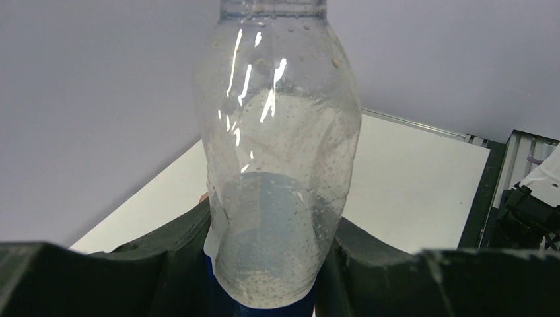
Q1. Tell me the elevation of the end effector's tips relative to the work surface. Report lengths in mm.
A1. 416 millimeters

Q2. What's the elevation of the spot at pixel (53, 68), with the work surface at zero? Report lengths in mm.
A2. 343 millimeters

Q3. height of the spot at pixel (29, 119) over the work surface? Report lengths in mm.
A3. 287 millimeters

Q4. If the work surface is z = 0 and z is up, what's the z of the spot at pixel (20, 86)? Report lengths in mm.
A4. 340 millimeters

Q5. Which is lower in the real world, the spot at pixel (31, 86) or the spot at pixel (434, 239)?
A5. The spot at pixel (434, 239)

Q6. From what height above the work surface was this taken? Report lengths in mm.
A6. 532 millimeters

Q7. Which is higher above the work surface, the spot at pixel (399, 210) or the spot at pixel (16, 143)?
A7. The spot at pixel (16, 143)

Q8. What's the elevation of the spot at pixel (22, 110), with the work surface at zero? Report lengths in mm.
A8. 304 millimeters

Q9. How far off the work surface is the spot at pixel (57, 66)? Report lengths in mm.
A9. 343 millimeters

